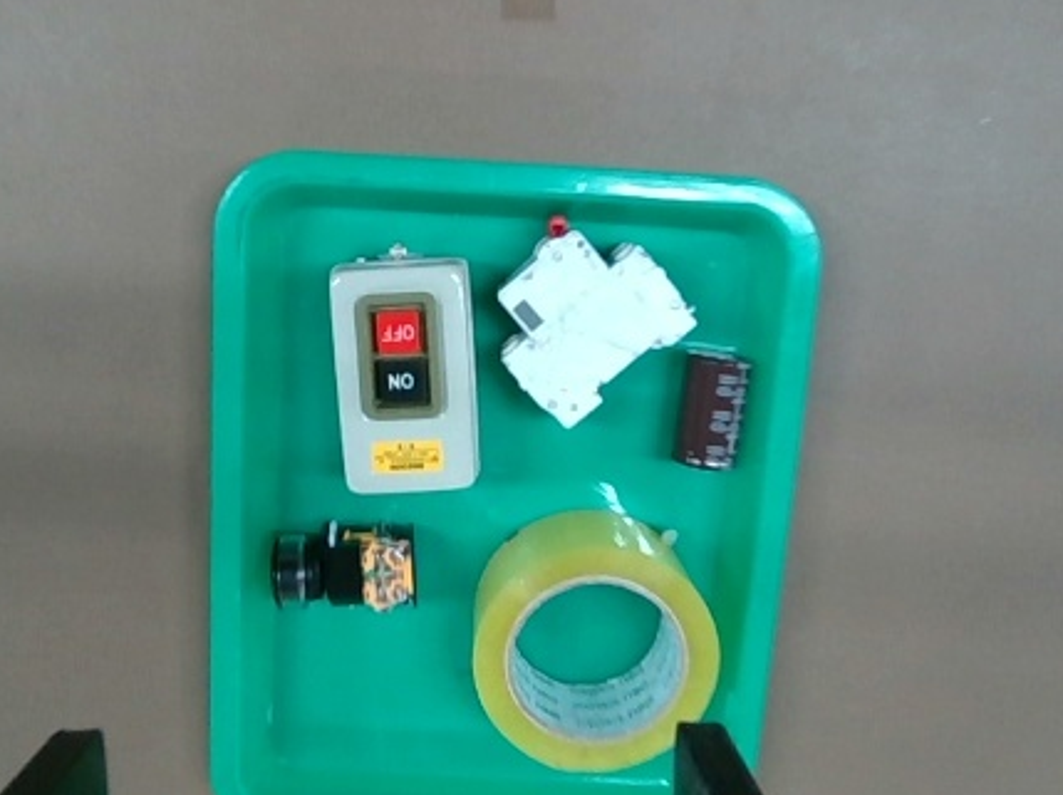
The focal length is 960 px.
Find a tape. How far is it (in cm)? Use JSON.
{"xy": [610, 724], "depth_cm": 44.9}
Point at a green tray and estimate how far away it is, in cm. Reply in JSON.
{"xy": [353, 731], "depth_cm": 49.0}
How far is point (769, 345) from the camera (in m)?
0.431
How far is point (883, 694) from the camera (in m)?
0.485
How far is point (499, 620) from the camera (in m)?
0.425
